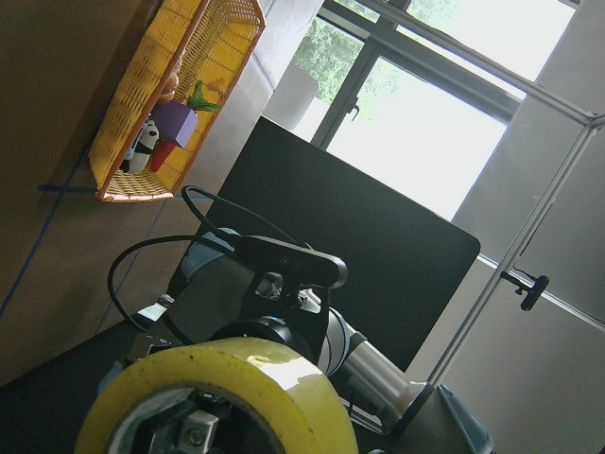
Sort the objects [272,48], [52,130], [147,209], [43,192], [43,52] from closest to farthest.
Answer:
1. [43,52]
2. [52,130]
3. [43,192]
4. [147,209]
5. [272,48]

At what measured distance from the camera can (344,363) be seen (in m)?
0.716

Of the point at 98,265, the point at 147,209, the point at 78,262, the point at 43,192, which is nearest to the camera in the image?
the point at 43,192

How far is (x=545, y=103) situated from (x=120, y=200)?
1.282 meters

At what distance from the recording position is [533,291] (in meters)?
1.318

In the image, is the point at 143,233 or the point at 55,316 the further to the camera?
the point at 143,233

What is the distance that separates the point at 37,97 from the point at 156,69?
16.3 centimetres

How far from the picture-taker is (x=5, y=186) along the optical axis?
537 millimetres

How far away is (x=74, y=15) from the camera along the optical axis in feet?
1.618

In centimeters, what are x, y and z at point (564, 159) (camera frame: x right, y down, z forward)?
(80.4, -21.6, 134.8)

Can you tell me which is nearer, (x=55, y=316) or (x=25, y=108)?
(x=25, y=108)

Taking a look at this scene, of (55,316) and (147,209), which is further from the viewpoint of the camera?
(147,209)

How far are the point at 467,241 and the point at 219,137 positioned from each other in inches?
66.32

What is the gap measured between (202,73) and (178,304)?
1.750 feet

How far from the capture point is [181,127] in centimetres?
75.0

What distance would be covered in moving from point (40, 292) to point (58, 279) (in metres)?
0.041

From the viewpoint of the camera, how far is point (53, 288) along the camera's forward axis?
78.3 cm

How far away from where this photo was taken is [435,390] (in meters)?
0.683

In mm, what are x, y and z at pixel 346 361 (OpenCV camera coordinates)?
(71, 215, 714)

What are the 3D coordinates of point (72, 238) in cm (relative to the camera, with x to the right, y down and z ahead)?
(-39.5, 1.6, 75.3)

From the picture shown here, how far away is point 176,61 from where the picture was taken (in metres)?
0.608

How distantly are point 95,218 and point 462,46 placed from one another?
1.171m

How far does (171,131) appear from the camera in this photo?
0.742 metres
